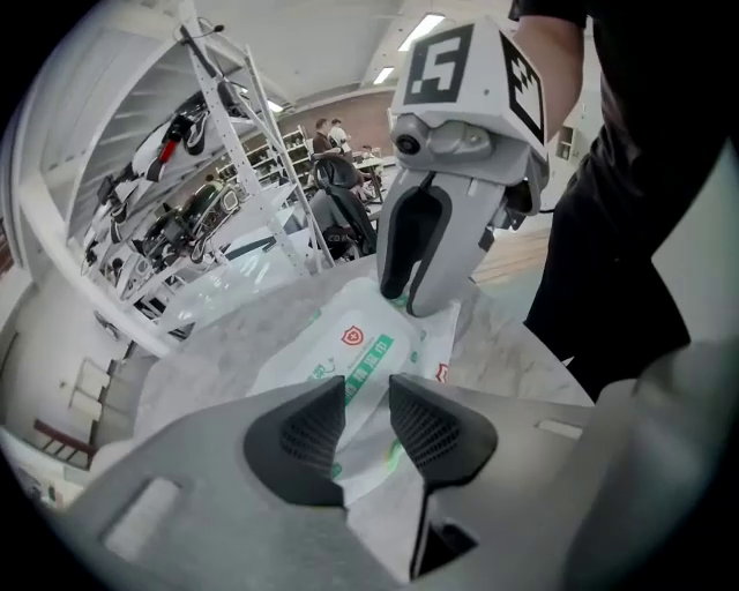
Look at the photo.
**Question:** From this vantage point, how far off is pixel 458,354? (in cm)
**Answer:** 14.1

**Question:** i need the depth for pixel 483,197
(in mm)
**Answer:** 77

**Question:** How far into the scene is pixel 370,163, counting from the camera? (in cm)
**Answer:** 223.3

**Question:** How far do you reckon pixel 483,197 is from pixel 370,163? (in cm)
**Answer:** 283.4

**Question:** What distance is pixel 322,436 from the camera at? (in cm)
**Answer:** 7.6

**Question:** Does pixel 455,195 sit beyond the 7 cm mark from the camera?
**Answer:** yes

